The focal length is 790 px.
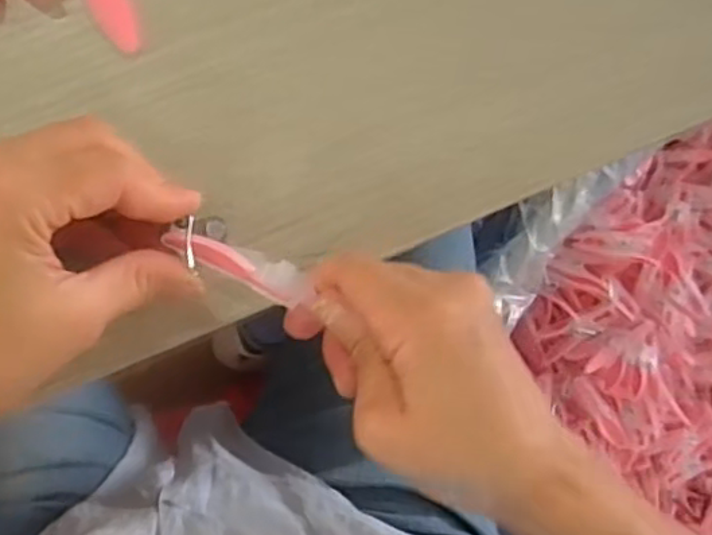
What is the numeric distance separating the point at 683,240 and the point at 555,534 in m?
0.59

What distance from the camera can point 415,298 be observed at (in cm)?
25.8

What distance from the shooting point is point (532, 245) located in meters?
0.70

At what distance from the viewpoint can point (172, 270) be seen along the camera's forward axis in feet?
0.91

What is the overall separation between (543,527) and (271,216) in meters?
0.15

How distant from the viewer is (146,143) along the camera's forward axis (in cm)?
30.2

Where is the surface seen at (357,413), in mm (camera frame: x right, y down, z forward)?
(-1, 50, 269)

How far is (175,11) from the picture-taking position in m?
0.31

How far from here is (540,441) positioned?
26.6cm

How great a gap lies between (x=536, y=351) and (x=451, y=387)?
0.53 m

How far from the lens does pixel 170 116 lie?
0.31 meters

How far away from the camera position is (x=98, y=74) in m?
0.30

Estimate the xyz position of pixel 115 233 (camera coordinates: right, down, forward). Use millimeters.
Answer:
(-91, -12, 290)

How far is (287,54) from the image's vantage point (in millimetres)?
322

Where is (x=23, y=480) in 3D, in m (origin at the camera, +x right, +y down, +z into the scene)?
(-0.201, 0.128, 0.446)

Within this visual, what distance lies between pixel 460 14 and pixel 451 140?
0.173ft

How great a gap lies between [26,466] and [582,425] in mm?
525
